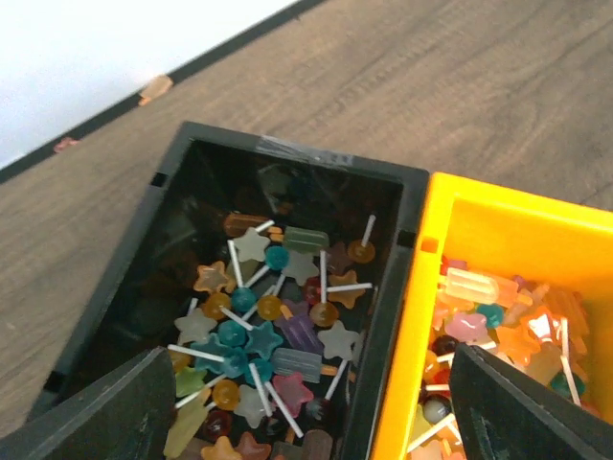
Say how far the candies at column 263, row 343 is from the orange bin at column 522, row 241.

136mm.

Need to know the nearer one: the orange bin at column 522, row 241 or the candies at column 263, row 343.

The orange bin.

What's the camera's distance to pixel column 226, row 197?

218mm.

